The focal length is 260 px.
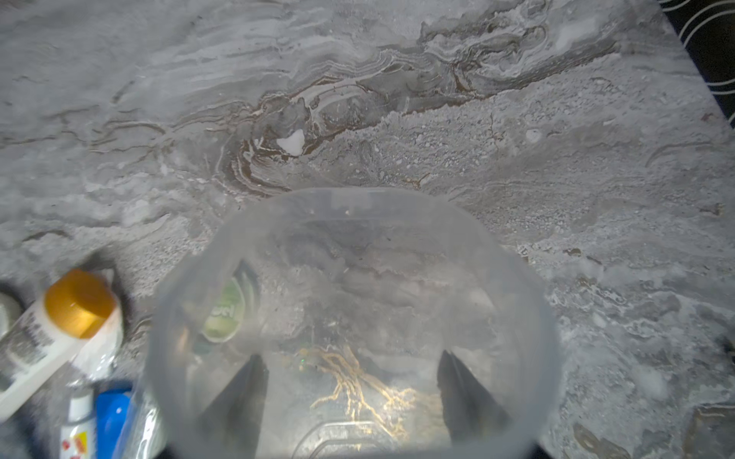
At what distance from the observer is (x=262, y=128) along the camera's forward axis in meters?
0.20

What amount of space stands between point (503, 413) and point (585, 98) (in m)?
0.23

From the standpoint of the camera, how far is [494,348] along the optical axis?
17.6 cm

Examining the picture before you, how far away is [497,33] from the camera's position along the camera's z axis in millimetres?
201

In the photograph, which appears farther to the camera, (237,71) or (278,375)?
(237,71)

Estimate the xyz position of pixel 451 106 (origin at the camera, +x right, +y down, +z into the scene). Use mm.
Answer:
(73, -84, 196)

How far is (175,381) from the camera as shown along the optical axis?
179 mm

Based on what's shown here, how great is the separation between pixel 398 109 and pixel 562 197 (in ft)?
0.44

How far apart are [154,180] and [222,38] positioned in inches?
4.71

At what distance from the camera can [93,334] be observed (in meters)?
0.18

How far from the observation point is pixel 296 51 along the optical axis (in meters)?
0.20

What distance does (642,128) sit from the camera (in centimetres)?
18.9

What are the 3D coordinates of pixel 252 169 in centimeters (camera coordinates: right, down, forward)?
(-7.9, -3.9, 19.6)

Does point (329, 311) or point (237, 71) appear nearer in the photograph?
point (329, 311)

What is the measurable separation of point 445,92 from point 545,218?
114 mm

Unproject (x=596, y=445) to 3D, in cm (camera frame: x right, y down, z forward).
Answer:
(15.8, 13.5, 16.8)

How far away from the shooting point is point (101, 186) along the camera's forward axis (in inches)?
7.83

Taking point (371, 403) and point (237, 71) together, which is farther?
point (237, 71)

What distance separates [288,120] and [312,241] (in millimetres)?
89

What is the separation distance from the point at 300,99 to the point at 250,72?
4.6 centimetres

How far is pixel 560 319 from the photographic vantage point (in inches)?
6.96
